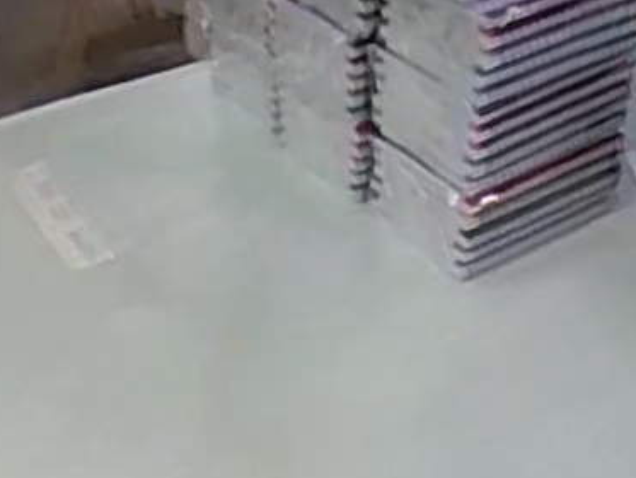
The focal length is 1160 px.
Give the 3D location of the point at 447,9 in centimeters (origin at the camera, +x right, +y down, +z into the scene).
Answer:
(6.9, -12.3, 61.5)

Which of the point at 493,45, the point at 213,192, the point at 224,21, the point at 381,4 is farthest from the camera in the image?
the point at 224,21

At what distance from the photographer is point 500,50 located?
24.08 inches

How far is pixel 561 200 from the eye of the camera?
0.700 meters

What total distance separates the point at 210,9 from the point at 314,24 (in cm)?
16.2

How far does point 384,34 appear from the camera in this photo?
0.670 meters

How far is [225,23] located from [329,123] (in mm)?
136

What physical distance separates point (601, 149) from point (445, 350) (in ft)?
0.564

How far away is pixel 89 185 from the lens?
2.624ft

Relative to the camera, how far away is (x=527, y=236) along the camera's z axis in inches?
27.25

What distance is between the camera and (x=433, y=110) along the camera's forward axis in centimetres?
64.7

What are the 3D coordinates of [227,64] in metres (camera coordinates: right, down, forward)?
(-0.068, -0.132, 0.879)

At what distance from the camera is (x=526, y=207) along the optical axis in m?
0.685

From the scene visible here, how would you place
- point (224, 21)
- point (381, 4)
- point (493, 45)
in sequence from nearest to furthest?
point (493, 45), point (381, 4), point (224, 21)

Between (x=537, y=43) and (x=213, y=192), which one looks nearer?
(x=537, y=43)

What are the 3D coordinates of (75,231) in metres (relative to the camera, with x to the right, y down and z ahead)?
(-0.150, -0.005, 0.733)

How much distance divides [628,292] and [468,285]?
0.095 meters

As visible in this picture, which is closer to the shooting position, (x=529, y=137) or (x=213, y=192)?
(x=529, y=137)

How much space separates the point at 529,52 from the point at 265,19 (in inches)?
8.56

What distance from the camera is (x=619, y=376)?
0.603 m

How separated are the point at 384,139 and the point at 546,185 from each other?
10.4 centimetres

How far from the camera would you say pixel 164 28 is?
2.651 metres

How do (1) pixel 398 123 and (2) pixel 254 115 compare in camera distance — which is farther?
(2) pixel 254 115
